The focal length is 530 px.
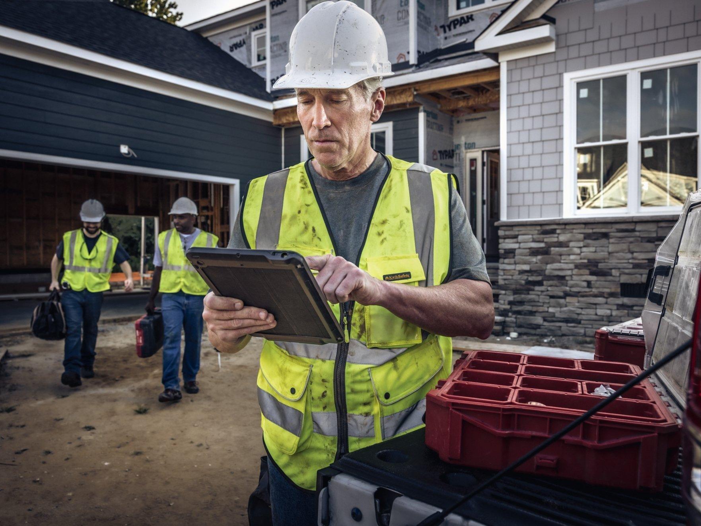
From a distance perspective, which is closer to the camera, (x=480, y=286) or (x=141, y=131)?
(x=480, y=286)

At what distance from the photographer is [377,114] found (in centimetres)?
206

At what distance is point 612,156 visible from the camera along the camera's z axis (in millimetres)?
8284

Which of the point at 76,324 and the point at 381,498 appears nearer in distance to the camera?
the point at 381,498

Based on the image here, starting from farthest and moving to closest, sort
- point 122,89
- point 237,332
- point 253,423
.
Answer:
point 122,89
point 253,423
point 237,332

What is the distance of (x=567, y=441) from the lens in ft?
3.89

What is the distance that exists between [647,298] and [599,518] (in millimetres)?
1529

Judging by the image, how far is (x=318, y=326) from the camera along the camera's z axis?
1520mm

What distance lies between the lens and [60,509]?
383 centimetres

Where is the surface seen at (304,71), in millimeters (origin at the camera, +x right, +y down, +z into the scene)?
(-157, -656, 1813)

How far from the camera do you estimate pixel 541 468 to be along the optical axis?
1.22 m

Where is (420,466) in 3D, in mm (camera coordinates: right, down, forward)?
(171, 499, 1287)

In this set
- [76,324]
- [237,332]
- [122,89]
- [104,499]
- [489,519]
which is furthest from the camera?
[122,89]

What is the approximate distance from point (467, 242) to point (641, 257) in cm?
730

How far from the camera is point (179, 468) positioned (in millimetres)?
4534

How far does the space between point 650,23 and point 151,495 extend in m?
8.99

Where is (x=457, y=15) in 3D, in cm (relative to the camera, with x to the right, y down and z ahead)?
(259, -601, 1274)

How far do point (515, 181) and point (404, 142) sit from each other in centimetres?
355

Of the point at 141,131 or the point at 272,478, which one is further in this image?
the point at 141,131

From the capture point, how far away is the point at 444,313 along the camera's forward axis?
5.63ft

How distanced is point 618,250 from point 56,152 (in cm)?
1004

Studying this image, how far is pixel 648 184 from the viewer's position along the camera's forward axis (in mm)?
8047

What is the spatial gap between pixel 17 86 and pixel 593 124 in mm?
9949
